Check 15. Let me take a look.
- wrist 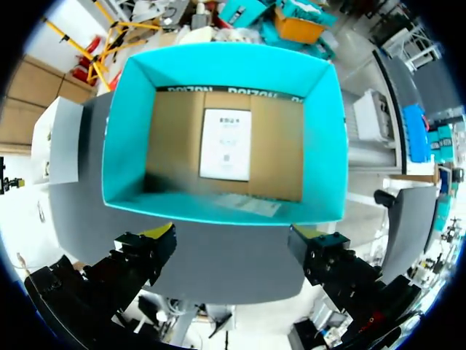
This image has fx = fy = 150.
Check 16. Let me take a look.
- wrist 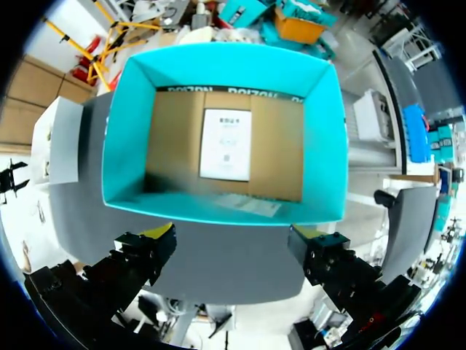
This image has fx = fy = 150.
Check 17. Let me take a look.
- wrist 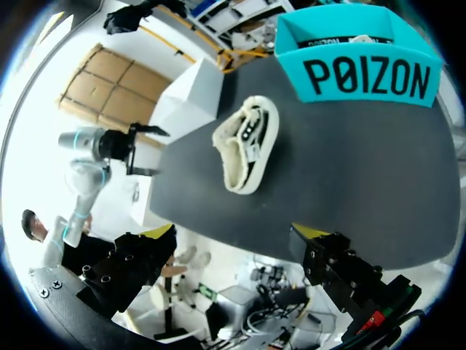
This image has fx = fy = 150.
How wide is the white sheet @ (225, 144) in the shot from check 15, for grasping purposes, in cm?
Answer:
11.1
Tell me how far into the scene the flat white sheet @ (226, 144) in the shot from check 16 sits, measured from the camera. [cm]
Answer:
34.4
